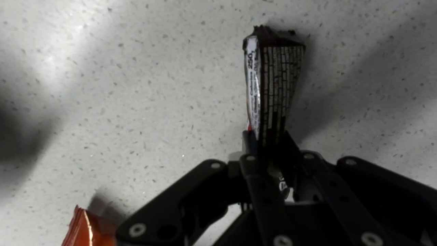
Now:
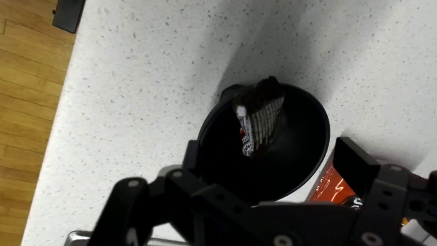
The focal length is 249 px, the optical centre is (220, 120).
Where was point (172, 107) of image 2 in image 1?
out of view
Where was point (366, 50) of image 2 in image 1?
[113, 68]
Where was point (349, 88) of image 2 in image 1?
[95, 124]
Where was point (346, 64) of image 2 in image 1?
[79, 82]
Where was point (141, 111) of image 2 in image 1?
out of view
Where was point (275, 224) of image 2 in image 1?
on the gripper
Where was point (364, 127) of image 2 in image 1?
[137, 193]
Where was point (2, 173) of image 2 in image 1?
out of view
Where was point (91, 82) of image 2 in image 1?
out of view
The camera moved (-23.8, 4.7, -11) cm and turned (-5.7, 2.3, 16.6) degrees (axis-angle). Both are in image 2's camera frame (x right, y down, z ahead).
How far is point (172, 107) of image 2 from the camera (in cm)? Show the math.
Same point in image 1: out of view, so can't triangulate
Depth by eye ≈ 24.5 cm
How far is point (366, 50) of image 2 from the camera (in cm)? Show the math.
Same point in image 1: (113, 68)
Lens distortion: small
With the camera's turn undone = (113, 68) rotated by (5.7, -2.3, -16.6) degrees = (84, 77)
Disparity in x = 84 - 366 = -282 px
Pixels from centre = 84 - 220 = -136 px
Depth = (focal length × move right - pixels from centre × move ahead) / disparity = (249 × (-23.8) - (-136) × (-11)) / (-282) = (-5926.2 - 1496) / (-282) = -7422.2 / (-282) = 26.3 cm
